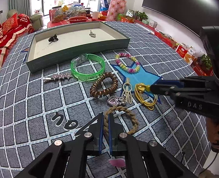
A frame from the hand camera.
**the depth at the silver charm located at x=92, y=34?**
It's 30.2 cm away.

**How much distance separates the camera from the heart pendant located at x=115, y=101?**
Its depth is about 16.0 cm.

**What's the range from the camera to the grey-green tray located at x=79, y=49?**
I'd say 20.4 cm.

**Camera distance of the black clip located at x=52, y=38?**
Somewhere near 25.0 cm.

